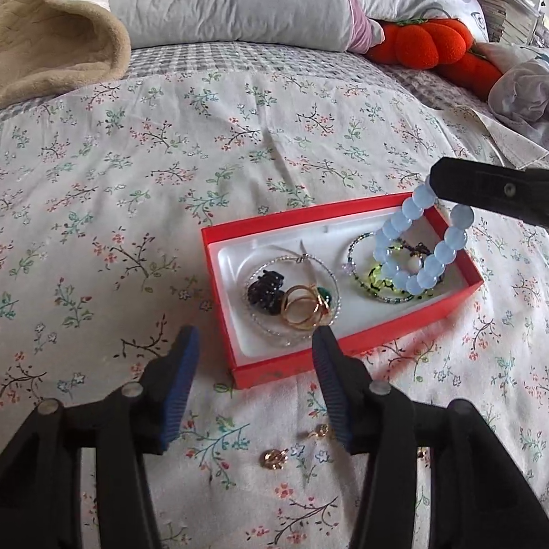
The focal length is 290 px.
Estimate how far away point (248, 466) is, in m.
0.148
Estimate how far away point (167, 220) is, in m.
0.250
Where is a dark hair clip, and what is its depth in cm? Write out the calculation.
Pixel: (263, 288)
Endpoints: (260, 310), (272, 271)
Apparent size = √((272 - 260)² + (310 - 271)²) = 41 px
True size ≈ 2.4 cm
Distance = focal length × true size / apparent size = 290 × 2.4 / 41 = 17.0 cm
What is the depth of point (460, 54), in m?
0.486
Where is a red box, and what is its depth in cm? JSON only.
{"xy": [463, 294], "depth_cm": 15.8}
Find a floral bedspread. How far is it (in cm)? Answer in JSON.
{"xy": [170, 150], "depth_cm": 33.5}
